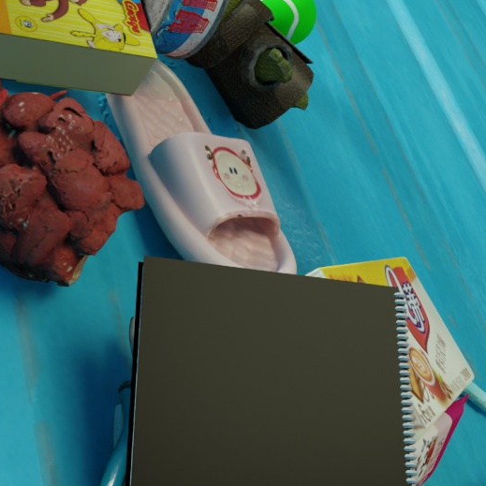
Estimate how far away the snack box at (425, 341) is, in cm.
58.0
